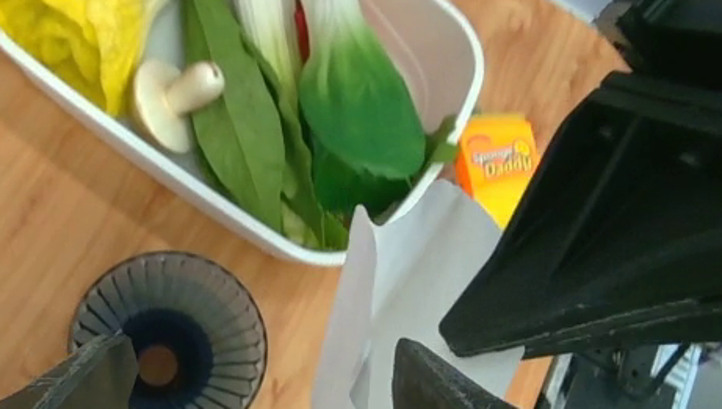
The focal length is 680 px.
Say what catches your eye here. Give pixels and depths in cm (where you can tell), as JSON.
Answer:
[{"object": "dripper", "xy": [168, 348], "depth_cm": 37.8}, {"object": "filter", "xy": [381, 359]}]

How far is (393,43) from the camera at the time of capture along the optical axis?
648mm

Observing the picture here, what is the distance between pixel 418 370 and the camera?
0.125 m

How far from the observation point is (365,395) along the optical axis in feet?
0.617

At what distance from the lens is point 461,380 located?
0.387 feet

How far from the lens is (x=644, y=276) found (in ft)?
0.535

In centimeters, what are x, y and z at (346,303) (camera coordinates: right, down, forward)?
(-0.5, 3.0, 20.7)

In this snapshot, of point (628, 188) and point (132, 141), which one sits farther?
point (132, 141)

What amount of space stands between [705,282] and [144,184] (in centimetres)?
45.6

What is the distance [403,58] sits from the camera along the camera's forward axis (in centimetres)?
64.8

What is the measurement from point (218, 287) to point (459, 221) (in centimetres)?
15.9

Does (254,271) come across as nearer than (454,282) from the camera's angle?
No

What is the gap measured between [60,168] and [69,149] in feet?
0.059

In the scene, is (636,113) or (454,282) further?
(454,282)

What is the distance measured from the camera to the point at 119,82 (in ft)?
1.594

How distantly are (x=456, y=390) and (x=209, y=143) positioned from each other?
43.2cm

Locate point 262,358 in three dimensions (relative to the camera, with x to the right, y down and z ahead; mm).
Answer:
(-49, 76, 329)

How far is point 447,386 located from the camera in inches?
4.42
